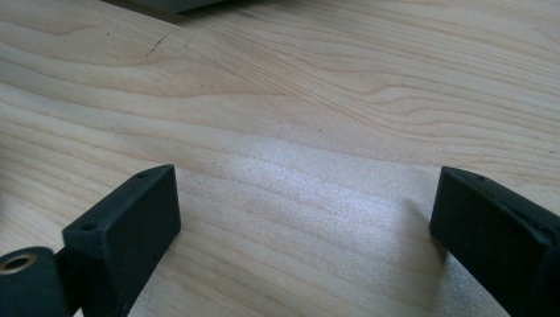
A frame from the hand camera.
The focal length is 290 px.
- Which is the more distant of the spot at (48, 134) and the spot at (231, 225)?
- the spot at (48, 134)
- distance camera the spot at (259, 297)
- about 0.117 m
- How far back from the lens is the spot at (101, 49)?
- about 0.179 m
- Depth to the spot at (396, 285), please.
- about 0.116 m
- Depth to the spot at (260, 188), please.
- about 0.136 m
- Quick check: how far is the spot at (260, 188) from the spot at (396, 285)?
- about 0.071 m
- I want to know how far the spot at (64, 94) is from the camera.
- about 0.165 m
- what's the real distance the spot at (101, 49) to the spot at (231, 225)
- about 0.143 m
